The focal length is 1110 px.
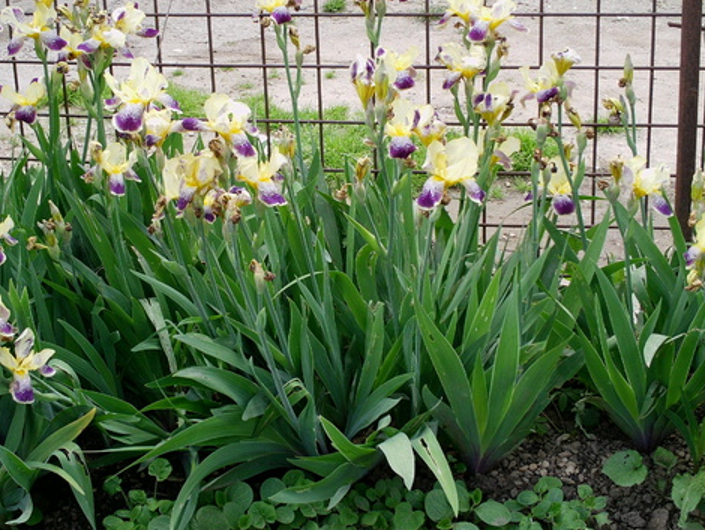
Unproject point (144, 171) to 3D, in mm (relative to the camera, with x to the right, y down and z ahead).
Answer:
(-510, -228, 2705)

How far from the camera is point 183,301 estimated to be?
7.53 feet

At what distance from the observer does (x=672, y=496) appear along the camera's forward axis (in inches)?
86.7

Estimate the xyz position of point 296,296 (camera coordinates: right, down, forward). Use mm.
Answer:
(-124, 69, 2436)

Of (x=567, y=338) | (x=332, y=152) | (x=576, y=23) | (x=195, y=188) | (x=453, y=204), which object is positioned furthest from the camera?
(x=576, y=23)

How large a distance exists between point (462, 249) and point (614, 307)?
36cm

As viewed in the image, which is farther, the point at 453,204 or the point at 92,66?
the point at 453,204

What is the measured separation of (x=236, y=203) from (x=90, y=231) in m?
0.70

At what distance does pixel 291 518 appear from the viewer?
217 cm

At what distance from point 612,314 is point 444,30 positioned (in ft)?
16.1

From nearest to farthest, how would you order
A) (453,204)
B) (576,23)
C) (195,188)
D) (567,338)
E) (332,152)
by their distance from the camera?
(195,188), (567,338), (453,204), (332,152), (576,23)

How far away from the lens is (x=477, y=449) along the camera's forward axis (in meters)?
2.22

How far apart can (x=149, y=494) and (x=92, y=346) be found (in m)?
0.33

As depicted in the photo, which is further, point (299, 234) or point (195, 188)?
point (299, 234)

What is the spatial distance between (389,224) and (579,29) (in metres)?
4.99

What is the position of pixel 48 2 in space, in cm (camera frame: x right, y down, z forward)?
(-68, -59, 245)

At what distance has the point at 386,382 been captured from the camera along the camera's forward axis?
7.06ft

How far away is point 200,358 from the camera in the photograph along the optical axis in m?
2.30

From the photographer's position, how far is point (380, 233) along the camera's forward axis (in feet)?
8.03

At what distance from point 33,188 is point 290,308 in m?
0.69

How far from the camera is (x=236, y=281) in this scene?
2368 millimetres

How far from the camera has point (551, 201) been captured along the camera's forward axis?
254cm
